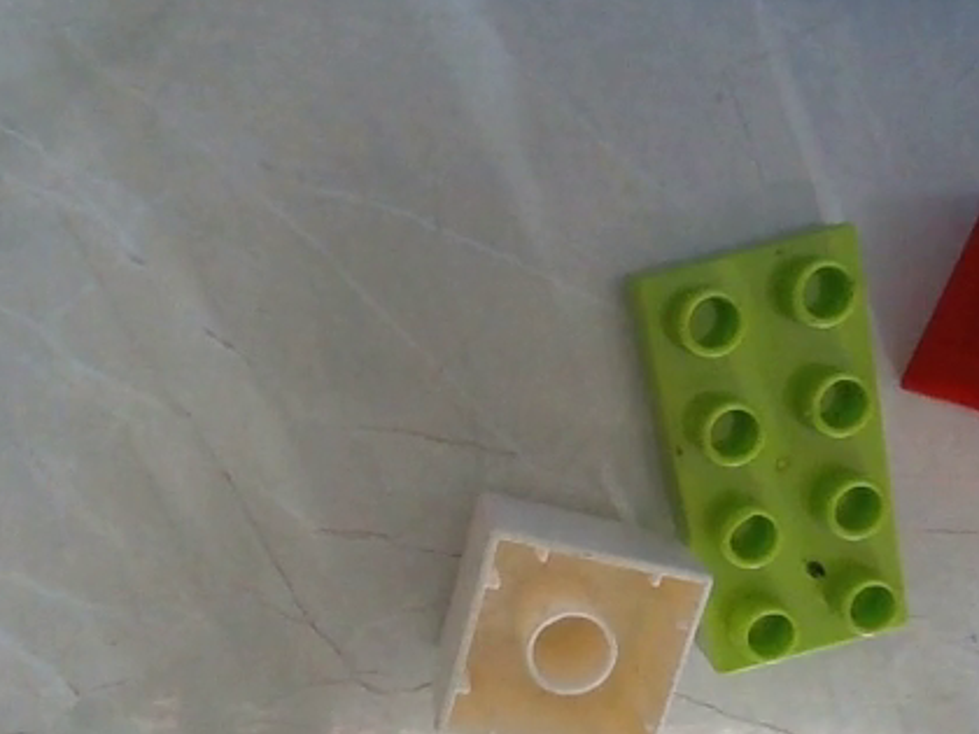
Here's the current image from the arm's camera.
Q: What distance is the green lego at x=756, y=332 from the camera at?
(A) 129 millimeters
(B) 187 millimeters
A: A
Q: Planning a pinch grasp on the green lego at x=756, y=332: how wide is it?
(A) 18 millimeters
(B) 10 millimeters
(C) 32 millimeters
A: C
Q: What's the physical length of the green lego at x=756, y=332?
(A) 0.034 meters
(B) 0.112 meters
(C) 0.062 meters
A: C
